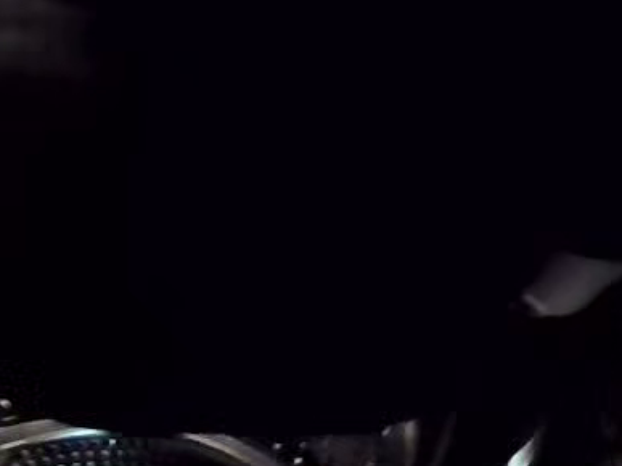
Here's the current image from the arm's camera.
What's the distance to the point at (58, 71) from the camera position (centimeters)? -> 7.9 cm.
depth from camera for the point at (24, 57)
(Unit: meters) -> 0.078 m.
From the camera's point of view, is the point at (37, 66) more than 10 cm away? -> No.
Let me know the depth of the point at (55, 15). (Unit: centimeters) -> 7.5 cm.
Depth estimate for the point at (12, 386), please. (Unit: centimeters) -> 10.4 cm.
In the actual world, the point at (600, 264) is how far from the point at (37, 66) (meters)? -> 0.099 m.
